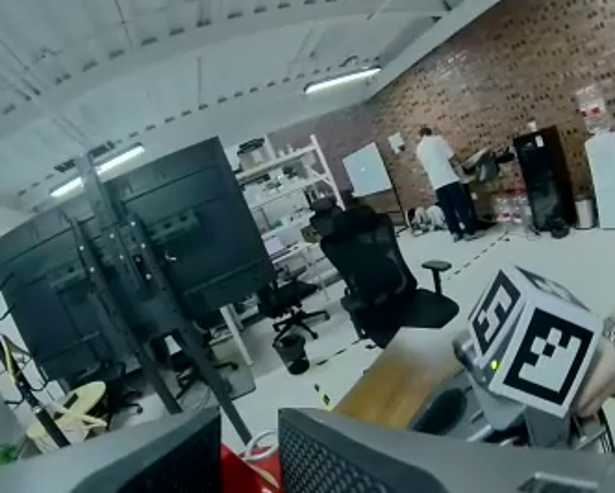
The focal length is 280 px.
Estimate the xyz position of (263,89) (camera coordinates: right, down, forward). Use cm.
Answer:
(-54.8, -222.4, 366.1)

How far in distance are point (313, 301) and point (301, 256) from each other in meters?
0.577

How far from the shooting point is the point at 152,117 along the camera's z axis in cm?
292.0

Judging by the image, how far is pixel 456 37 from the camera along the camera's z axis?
2967 mm

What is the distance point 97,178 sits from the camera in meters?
0.865

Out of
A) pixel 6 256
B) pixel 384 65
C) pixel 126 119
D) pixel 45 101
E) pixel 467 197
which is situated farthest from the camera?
pixel 384 65

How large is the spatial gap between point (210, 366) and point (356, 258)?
1.180 meters

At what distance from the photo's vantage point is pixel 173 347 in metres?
2.051

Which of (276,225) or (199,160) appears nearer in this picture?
(199,160)

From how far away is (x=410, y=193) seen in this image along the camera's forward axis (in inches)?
191.15

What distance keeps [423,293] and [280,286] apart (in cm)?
148.3

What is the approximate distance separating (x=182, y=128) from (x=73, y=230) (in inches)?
118.15

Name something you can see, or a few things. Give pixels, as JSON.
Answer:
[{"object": "brick wall", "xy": [595, 41]}]

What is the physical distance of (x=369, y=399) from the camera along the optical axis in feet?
2.232

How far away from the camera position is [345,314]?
111.31 inches

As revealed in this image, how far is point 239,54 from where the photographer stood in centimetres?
258.2

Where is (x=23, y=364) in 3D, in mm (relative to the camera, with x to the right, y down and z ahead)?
(-1132, 479, 715)

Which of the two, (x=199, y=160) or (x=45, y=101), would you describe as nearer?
(x=199, y=160)
